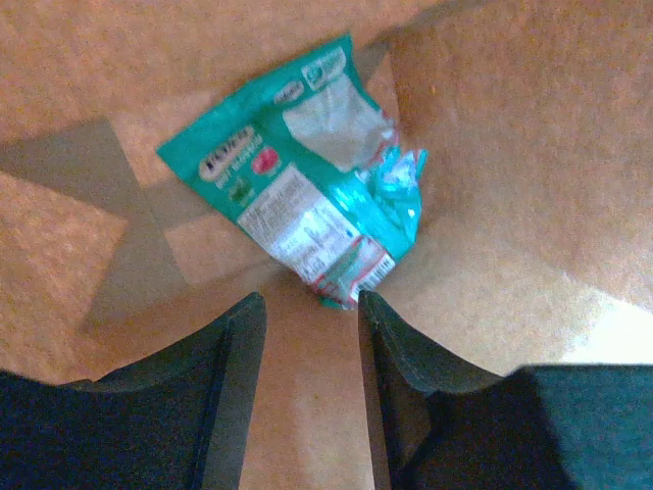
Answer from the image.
Before the grasp: does the teal packet fit within a 30 centimetres grip aperture? Return JSON. -> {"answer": true}
how far away is the teal packet from the camera in this shot
Answer in cm. Return JSON. -> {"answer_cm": 24.9}
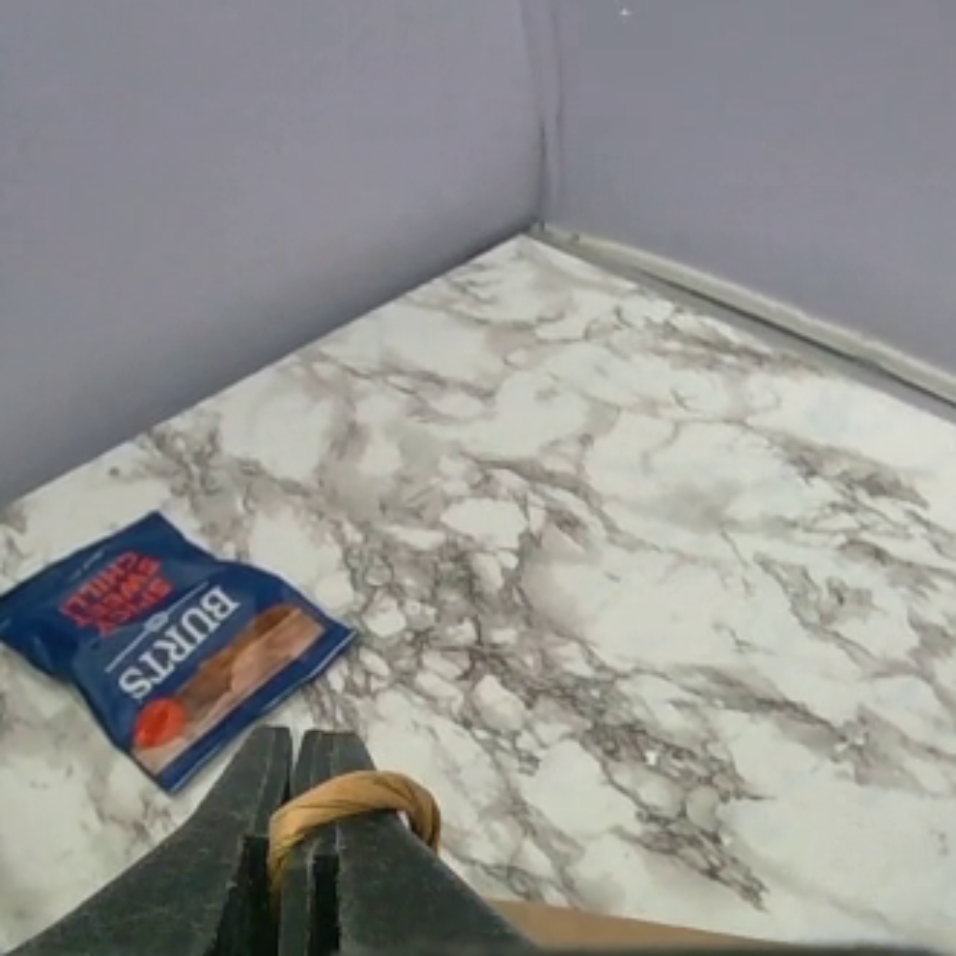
Before the grasp: does the bright blue snack packet fit within a 27 centimetres grip aperture? Return JSON. -> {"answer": true}
how far away is the bright blue snack packet from the camera in this shot
Answer in cm. Return JSON. -> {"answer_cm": 63.5}
